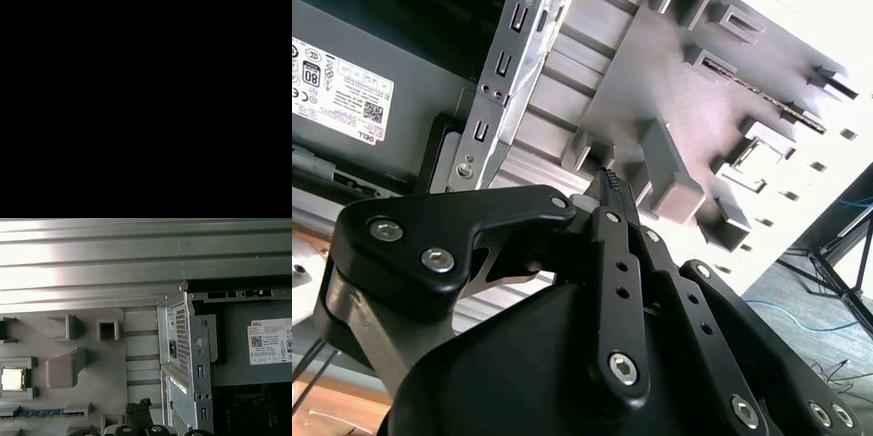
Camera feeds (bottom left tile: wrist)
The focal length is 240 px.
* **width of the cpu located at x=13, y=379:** 4 centimeters.
